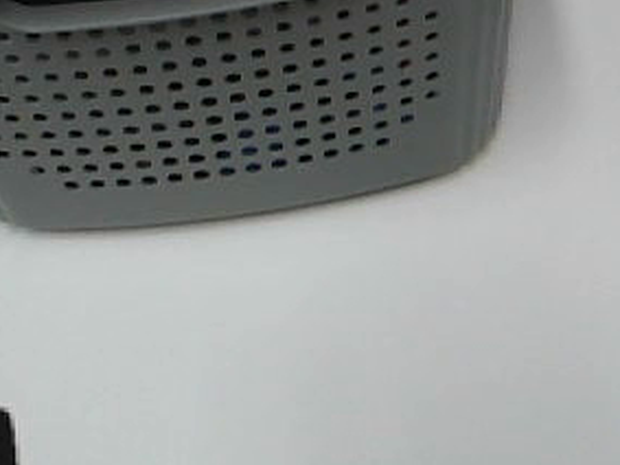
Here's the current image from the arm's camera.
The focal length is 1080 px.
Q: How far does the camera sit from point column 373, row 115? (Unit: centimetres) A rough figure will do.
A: 41 centimeters
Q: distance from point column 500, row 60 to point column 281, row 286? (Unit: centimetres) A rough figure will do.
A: 12 centimeters
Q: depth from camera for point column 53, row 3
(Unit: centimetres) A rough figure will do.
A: 38 centimeters
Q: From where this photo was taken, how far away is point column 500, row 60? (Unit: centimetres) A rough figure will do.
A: 42 centimeters
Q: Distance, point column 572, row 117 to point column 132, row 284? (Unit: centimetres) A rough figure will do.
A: 20 centimeters
